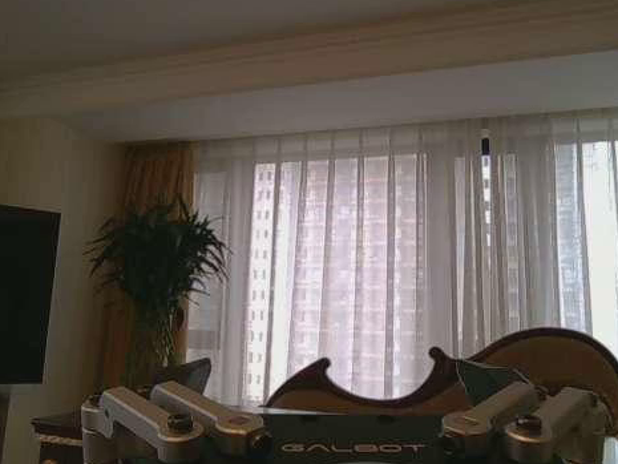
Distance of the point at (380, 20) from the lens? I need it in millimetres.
The camera is 2426 mm from the point at (380, 20).
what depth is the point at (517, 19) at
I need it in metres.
The camera is 2.269 m from the point at (517, 19).
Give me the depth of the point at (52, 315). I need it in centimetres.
Roughly 307.5 cm from the viewpoint.
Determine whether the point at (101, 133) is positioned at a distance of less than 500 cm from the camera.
Yes
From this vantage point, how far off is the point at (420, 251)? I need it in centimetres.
309.6 cm from the camera.
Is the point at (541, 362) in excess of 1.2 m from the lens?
Yes
